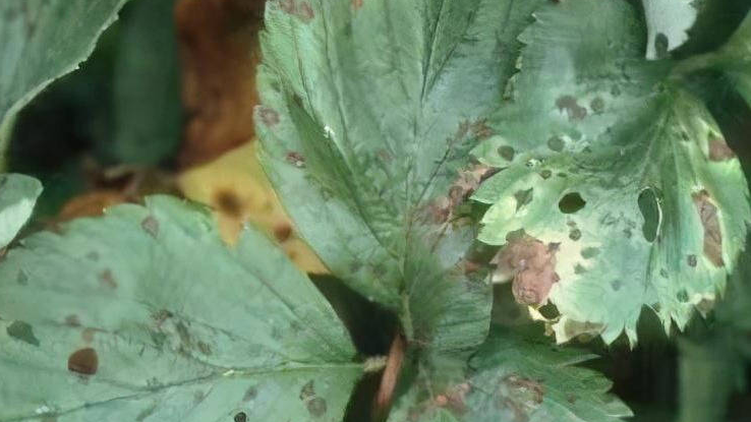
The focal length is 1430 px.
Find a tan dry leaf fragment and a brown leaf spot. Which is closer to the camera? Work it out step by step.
Tan dry leaf fragment: pixel (222, 54), depth ≈ 25.4 cm
Brown leaf spot: pixel (709, 227), depth ≈ 20.0 cm
Comparison: 20.0 < 25.4
Closer to the camera: brown leaf spot
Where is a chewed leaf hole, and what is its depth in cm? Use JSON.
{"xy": [649, 214], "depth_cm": 20.1}
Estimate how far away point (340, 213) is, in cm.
20.9
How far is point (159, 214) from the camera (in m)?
0.207
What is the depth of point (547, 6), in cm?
20.4
